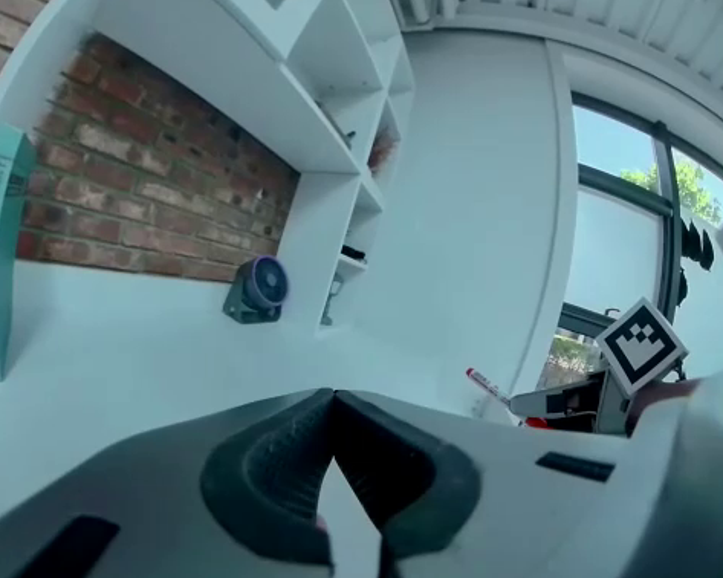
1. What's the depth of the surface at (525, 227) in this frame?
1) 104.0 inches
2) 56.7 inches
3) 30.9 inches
3
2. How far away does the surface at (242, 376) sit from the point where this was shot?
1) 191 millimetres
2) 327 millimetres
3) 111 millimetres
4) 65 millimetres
2
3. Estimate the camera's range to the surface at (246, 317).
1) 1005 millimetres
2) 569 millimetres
2
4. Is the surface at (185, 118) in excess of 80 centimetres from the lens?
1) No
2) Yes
1
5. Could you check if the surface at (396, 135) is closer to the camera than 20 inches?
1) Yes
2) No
2
